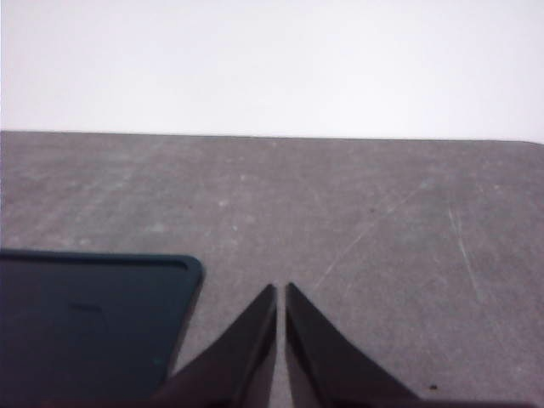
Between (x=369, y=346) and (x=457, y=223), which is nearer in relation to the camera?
(x=369, y=346)

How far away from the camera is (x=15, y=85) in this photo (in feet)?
2.347

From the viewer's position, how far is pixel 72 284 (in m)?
0.340

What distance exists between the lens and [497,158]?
0.655 meters

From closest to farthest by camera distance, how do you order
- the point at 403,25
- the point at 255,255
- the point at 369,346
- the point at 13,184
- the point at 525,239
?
the point at 369,346
the point at 255,255
the point at 525,239
the point at 13,184
the point at 403,25

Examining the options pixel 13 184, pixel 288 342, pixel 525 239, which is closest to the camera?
pixel 288 342

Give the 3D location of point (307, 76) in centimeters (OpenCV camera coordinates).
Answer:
(5.0, -22.7, 69.2)

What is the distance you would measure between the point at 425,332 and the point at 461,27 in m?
0.557

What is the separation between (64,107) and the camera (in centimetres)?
73.3

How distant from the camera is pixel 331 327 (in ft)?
0.305

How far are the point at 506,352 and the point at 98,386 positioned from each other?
290 millimetres

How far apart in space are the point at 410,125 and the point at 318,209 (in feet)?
1.144

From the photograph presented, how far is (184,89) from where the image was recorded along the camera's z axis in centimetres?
71.0

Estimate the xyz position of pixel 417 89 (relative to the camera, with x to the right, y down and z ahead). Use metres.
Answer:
(0.250, -0.205, 0.696)

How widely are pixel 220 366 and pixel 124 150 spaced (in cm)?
65.8

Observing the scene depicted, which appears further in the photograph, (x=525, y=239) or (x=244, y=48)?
(x=244, y=48)

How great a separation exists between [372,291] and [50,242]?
330mm

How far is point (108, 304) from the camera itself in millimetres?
320

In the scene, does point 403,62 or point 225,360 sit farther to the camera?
point 403,62

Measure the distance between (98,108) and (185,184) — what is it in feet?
1.043

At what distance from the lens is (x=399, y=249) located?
0.407 m

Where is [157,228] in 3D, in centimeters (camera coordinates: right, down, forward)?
(-13.8, 2.8, 43.7)

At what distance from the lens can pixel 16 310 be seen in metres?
0.310
